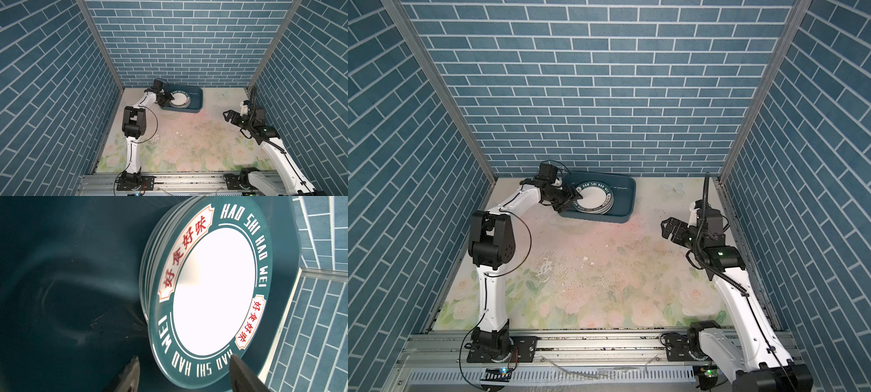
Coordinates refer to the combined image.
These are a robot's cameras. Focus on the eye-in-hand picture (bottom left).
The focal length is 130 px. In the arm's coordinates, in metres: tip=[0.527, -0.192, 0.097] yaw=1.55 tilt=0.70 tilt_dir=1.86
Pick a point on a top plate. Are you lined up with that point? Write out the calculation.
Top plate: at (214, 288)
Where the gripper would land, going straight down: (168, 347)
Offset right in the picture ~ 0.068 m
Offset up in the picture ~ 0.030 m
Picture right, in the arm's axes = (cos(yaw), sin(yaw)) = (cos(1.55), sin(1.55)) = (0.021, 1.000)
Picture up, in the arm's axes = (-sin(yaw), cos(yaw)) = (-1.000, 0.021)
Move = offset right * picture right + offset up * picture up = 0.068 * (0.021, 1.000) + 0.030 * (-1.000, 0.021) = (-0.029, 0.069) m
New position = tip + move = (0.527, -0.192) + (-0.029, 0.069) = (0.498, -0.123) m
Length of the move = sqrt((-0.029)**2 + 0.069**2) = 0.075 m
Lined up (within 0.02 m)? 0.075 >= 0.02, so no
